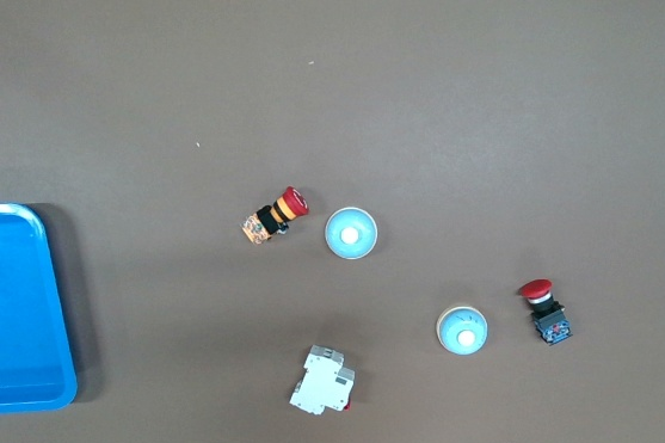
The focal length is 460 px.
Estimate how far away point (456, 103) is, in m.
0.547
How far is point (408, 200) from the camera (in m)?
0.571
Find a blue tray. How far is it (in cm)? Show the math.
Position in the image: (38, 379)
Endpoints: (38, 219), (38, 410)
Apparent size = 410 - 219 = 191 px
True size ≈ 24.5 cm
Distance from the camera = focal length · true size / apparent size = 460 · 24.5 / 191 = 59.0 cm
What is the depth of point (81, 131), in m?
0.551
